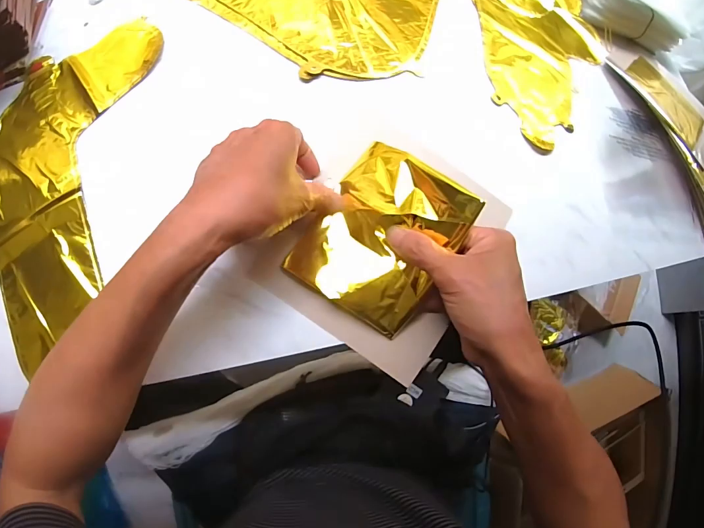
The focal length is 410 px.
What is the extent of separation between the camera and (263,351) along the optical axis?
0.319 m

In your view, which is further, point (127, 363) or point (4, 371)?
point (4, 371)

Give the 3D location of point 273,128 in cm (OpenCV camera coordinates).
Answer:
(-4.9, -9.4, 26.5)

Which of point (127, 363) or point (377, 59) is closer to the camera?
point (127, 363)

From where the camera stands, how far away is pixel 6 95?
13.23 inches

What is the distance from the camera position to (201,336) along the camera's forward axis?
0.314m

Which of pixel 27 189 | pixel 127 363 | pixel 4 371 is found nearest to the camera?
pixel 127 363

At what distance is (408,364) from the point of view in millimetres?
333

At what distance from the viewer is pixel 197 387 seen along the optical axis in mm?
510

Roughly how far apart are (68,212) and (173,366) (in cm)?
18.4

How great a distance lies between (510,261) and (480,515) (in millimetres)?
556

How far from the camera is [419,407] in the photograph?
47.5 cm

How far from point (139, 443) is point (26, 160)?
0.379 metres

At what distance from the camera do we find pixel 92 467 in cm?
20.5

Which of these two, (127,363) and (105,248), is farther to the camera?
(105,248)

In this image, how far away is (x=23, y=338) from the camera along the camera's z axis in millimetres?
292

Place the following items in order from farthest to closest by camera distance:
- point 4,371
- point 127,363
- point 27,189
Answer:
point 27,189 → point 4,371 → point 127,363

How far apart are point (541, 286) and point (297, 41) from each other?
1.105 ft

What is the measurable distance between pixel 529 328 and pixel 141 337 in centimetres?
25.4

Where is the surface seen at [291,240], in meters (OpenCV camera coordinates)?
(-0.050, -0.019, 0.337)

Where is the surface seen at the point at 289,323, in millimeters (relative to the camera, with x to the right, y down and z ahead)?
(-50, 48, 324)

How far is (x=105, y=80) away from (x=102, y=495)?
919 mm

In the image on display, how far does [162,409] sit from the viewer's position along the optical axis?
19.85 inches
